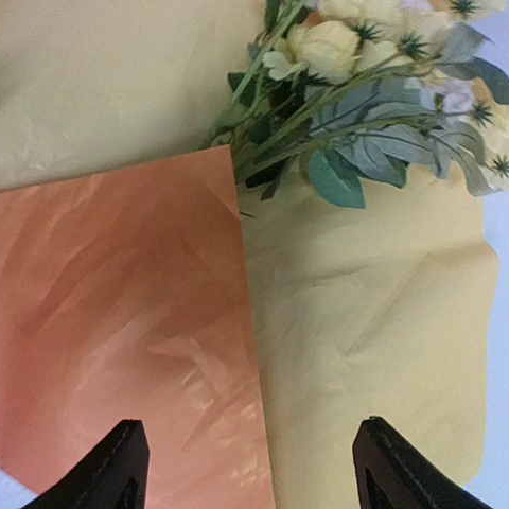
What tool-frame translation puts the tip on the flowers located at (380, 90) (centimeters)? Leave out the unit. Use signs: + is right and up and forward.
(+7.2, +8.9, +14.4)
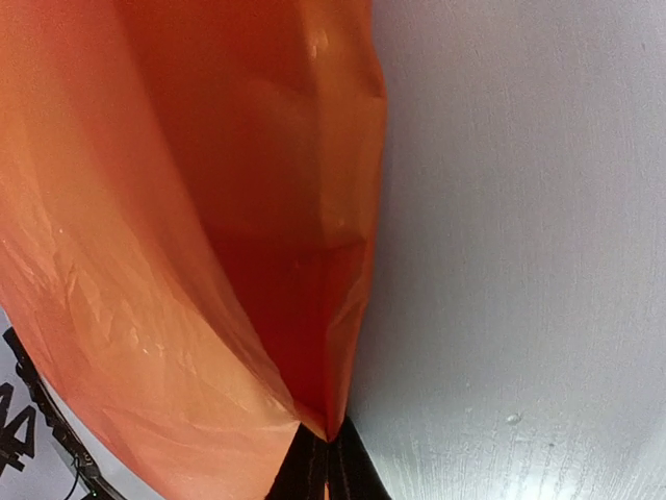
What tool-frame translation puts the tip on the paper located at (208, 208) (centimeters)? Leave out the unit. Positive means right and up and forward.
(-3.3, +5.7, +2.5)
